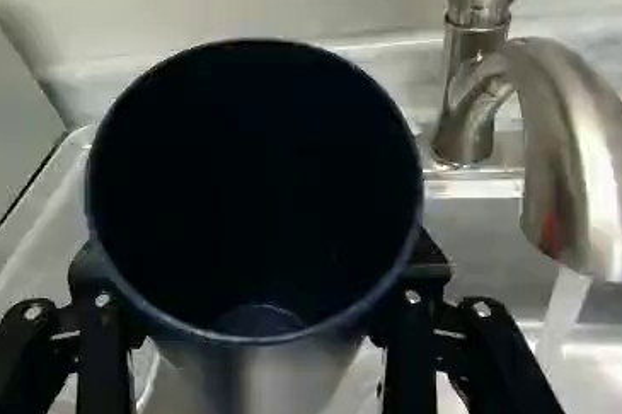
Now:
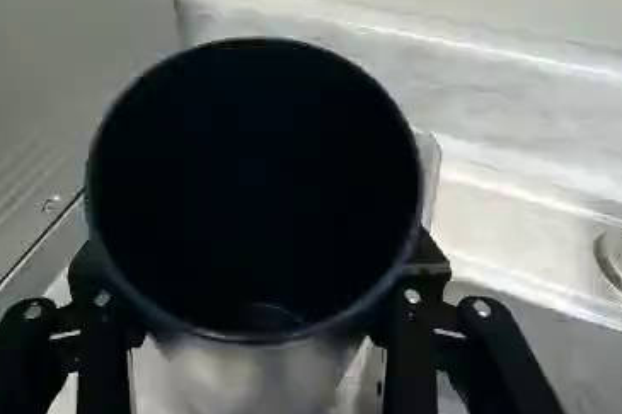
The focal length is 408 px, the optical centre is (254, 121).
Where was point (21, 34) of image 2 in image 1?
out of view
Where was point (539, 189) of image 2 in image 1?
hidden
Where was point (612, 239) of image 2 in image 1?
hidden
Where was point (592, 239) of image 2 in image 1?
hidden
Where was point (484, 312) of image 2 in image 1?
on the gripper
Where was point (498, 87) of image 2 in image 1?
hidden
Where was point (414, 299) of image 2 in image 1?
on the gripper
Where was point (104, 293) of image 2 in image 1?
on the gripper
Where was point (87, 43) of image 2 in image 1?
out of view
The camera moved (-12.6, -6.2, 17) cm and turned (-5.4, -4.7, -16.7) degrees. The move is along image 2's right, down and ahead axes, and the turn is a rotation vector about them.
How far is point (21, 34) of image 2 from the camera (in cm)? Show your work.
In image 1: out of view, so can't triangulate
Estimated depth ≈ 21.4 cm
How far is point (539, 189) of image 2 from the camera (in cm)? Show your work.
In image 1: hidden, so can't triangulate
Estimated depth ≈ 32.1 cm
